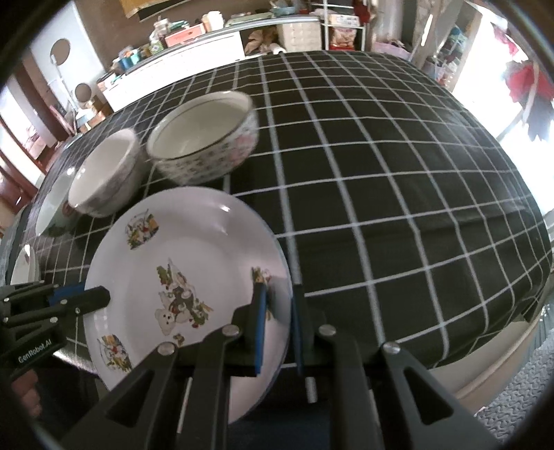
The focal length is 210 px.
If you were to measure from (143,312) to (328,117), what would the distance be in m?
0.282

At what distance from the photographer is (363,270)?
145 mm

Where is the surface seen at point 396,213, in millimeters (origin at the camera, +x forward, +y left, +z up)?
(161, -102, 19)

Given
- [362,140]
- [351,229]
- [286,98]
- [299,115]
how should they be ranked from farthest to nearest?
[286,98] → [299,115] → [362,140] → [351,229]

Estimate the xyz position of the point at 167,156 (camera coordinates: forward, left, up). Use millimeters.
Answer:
(179, 109, 78)

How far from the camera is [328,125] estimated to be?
218 mm

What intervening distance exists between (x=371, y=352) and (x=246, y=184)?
6.64 inches

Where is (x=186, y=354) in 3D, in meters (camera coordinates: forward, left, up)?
(0.066, 0.034, -0.045)

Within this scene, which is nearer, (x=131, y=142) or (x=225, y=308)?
(x=225, y=308)

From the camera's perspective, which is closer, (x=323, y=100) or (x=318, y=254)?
(x=318, y=254)

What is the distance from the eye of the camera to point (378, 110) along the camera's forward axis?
226 millimetres

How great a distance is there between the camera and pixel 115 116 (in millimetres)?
367

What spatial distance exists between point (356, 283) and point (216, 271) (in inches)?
3.96

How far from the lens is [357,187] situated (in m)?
0.176

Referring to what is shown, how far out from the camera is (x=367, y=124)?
0.214 meters

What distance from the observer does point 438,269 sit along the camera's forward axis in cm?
13.4

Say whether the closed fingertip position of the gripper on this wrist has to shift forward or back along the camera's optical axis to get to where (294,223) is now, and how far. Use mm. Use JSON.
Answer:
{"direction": "forward", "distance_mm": 39}

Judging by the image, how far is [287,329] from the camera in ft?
0.335

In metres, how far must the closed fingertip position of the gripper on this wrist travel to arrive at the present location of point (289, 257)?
0.035

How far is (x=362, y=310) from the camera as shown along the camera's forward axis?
0.132m

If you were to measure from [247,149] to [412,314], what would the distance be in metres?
0.184

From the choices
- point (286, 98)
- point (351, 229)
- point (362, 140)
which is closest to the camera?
point (351, 229)

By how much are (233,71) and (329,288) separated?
442 millimetres

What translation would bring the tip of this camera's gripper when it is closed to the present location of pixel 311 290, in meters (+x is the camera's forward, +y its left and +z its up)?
(0.014, -0.022, -0.003)

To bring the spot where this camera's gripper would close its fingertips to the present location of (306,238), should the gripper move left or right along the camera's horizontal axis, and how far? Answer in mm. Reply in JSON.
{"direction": "right", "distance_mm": 21}

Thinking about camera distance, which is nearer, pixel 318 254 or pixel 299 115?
pixel 318 254

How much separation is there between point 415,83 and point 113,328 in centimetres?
57.5
